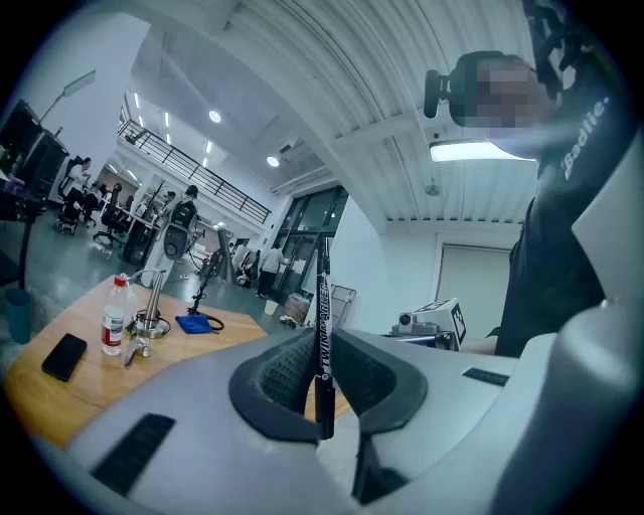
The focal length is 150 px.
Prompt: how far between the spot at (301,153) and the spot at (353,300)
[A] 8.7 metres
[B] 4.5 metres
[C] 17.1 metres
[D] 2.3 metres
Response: B

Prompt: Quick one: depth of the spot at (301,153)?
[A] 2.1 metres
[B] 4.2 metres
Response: B

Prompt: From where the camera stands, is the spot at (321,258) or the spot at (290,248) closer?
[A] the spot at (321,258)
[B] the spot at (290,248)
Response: A

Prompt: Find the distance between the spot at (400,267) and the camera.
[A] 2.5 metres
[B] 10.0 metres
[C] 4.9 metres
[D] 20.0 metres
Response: A

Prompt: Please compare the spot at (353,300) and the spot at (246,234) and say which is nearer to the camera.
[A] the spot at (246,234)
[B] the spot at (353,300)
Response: B

